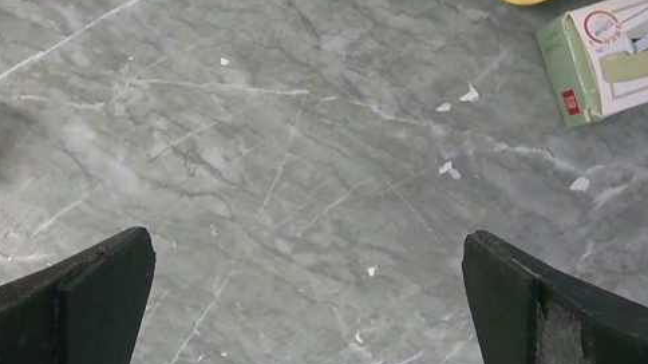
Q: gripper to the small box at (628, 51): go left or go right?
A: right
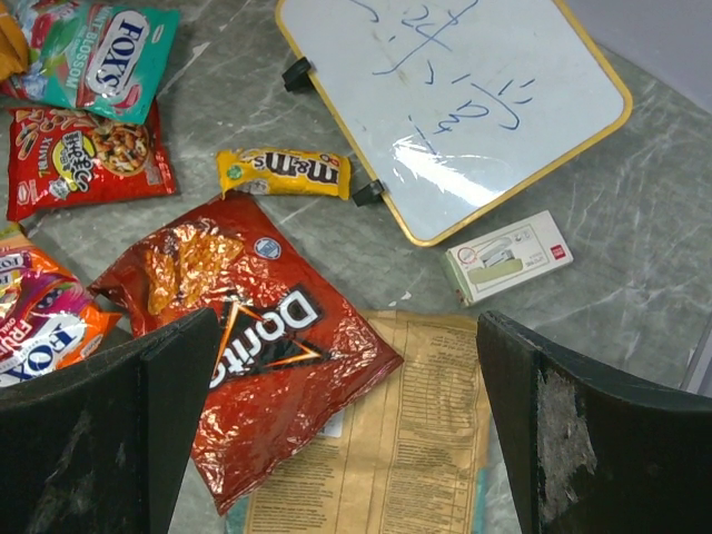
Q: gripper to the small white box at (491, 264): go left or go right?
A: right
